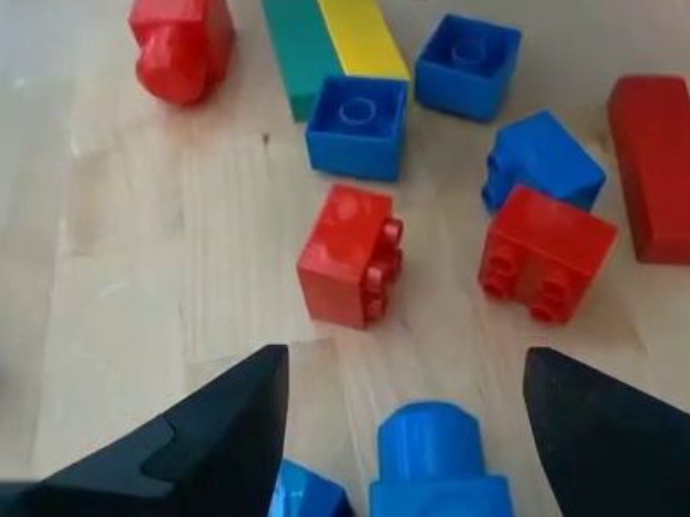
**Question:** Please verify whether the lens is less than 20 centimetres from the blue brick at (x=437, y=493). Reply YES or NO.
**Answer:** YES

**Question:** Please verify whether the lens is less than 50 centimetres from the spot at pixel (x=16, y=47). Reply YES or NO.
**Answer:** YES

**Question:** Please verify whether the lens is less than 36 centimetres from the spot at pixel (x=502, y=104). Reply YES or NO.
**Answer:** YES

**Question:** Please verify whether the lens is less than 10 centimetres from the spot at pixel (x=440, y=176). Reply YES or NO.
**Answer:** NO

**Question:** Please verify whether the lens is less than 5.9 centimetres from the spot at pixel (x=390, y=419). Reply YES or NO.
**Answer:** NO

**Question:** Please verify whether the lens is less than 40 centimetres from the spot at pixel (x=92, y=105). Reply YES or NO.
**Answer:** YES

